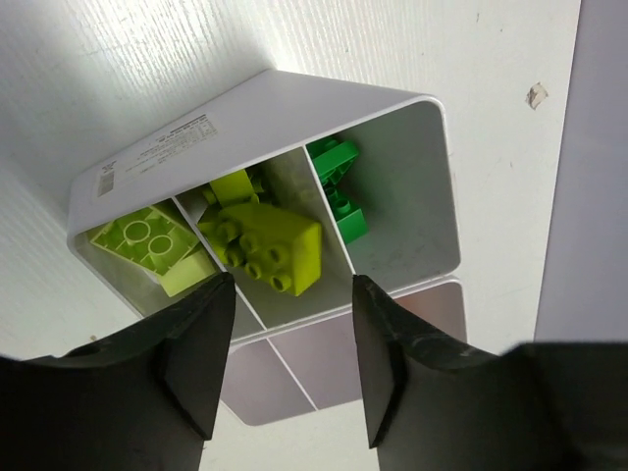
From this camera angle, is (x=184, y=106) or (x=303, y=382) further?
(x=303, y=382)

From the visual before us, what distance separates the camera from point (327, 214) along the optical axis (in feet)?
0.542

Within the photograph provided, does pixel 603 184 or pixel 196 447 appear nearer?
pixel 196 447

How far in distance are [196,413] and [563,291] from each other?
599 millimetres

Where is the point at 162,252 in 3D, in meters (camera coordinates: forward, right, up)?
(0.210, -0.079, -0.007)

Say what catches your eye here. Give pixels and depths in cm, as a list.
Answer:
- chunky lime plastic brick (267, 245): 17.0 cm
- flat lime brick (147, 240): 20.0 cm
- white plastic divided tray (294, 90): 18.8 cm
- dark green brick (351, 226): 22.7 cm

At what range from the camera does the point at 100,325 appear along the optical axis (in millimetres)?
258

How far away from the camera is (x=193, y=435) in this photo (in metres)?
0.098

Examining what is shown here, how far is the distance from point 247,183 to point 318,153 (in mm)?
40

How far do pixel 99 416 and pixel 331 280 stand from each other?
0.540ft

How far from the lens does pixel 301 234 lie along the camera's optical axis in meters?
0.170

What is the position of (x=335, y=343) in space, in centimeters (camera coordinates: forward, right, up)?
(29.7, 2.2, -8.1)

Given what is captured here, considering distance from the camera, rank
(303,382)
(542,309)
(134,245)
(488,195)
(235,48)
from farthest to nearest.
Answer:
(542,309), (488,195), (303,382), (235,48), (134,245)

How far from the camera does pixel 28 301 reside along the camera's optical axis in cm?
22.9

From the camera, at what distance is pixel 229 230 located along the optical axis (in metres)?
0.172

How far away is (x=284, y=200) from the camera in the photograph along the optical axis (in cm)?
20.3

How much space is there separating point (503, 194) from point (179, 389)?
1.388 feet

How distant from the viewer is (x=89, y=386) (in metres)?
0.052
